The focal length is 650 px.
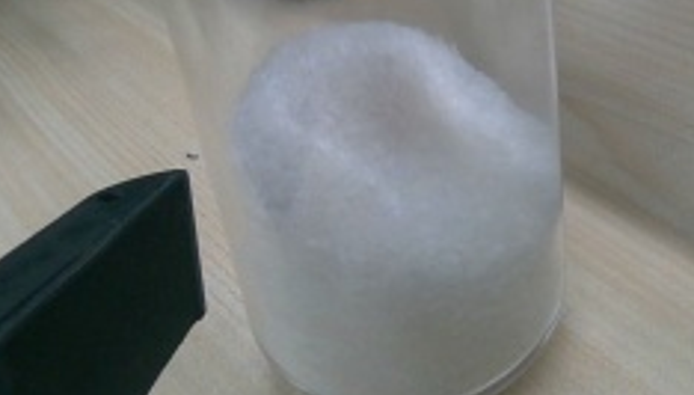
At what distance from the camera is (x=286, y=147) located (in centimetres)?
8.6

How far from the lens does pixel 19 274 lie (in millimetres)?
68

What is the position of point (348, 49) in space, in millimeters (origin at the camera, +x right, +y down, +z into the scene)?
(0, -17, 75)

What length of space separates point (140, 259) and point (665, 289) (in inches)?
4.49

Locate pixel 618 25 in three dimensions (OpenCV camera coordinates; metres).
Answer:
(0.097, -0.062, 0.215)

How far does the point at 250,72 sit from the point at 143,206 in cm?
2.0

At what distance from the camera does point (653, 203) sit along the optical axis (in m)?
0.157

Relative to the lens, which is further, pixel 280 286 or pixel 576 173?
pixel 576 173

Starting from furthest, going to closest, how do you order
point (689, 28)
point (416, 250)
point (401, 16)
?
point (689, 28) > point (416, 250) > point (401, 16)

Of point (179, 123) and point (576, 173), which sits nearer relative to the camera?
point (576, 173)

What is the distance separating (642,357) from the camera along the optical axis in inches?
5.09

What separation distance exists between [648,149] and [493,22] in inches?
4.50

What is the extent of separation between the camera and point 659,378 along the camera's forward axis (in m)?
0.126

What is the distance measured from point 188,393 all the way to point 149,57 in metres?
0.137

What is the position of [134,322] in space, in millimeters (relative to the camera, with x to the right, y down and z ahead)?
(-23, 14, 78)

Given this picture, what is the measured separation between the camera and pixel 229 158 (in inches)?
3.71

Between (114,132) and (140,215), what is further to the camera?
(114,132)

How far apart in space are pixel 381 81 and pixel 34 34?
0.226 m

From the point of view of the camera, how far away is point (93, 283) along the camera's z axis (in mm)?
71

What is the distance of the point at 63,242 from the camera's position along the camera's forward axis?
2.89 inches

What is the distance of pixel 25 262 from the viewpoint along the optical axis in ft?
0.228

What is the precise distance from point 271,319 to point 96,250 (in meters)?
0.050

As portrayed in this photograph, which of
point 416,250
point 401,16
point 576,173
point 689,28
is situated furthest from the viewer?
point 689,28
